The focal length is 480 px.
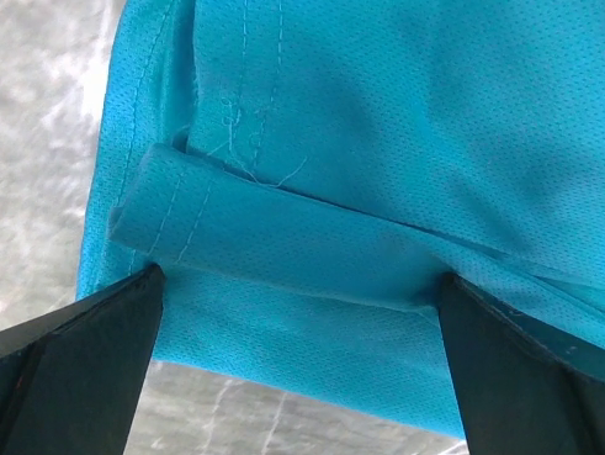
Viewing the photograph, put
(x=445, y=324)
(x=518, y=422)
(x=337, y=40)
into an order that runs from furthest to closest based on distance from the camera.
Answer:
(x=445, y=324) → (x=337, y=40) → (x=518, y=422)

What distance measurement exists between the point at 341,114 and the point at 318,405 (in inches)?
4.32

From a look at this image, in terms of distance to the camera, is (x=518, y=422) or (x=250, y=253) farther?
(x=250, y=253)

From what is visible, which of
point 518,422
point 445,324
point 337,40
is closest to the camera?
point 518,422

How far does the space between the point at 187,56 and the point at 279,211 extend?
0.048 meters

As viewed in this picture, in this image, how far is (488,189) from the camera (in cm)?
13.4

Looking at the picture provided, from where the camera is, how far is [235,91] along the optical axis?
0.416 feet

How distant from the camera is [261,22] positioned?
120mm

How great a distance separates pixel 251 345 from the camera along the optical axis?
0.527 ft

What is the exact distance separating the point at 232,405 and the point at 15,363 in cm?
11.2

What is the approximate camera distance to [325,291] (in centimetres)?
14.7

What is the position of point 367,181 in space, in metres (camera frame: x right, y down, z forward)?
(0.018, -0.013, 0.136)

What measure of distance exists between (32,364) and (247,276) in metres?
0.068

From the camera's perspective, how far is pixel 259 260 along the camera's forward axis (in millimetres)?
142

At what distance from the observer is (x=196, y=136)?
13.1 centimetres

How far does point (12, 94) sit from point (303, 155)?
0.079 m

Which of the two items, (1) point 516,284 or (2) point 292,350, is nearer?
(1) point 516,284

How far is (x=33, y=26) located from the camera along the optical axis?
4.81 inches

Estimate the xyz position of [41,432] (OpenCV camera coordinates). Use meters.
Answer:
(-0.047, 0.037, 0.088)

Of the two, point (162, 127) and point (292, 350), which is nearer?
point (162, 127)

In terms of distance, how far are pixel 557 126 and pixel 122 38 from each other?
11.5cm

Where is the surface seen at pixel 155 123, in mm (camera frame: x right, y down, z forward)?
(-39, -28, 130)

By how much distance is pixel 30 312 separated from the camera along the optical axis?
0.163 metres
